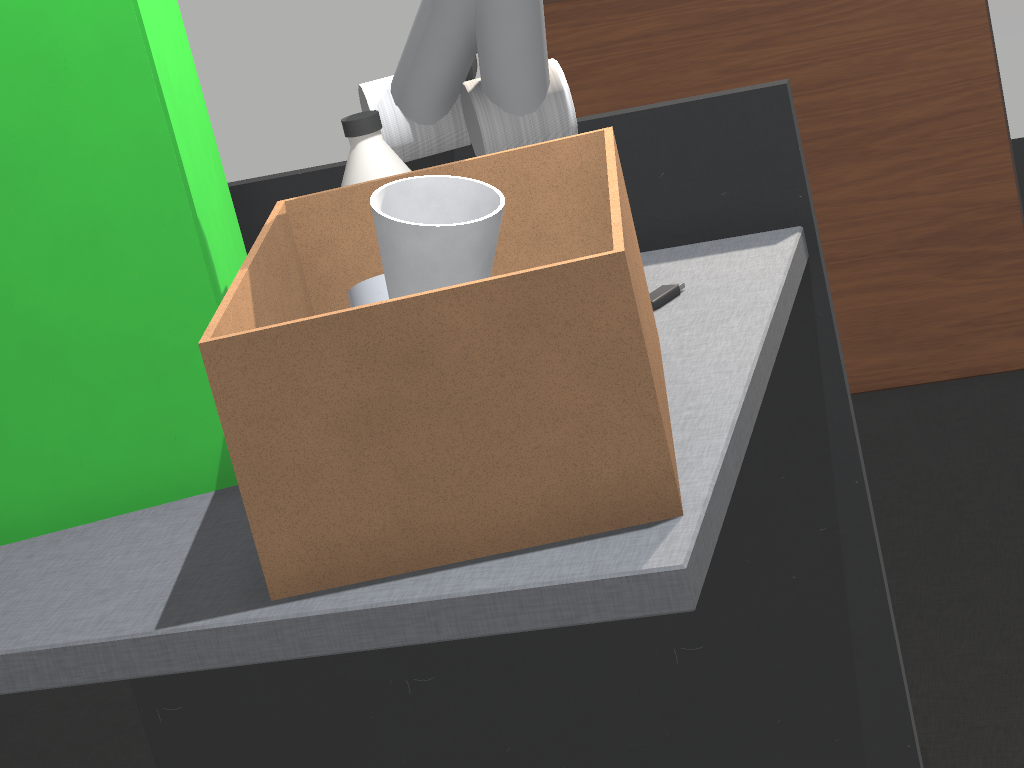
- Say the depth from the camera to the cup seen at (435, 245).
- approx. 4.8 ft
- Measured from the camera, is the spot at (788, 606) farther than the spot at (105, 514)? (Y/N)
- Y
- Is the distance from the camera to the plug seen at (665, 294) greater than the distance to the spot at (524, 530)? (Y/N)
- Y
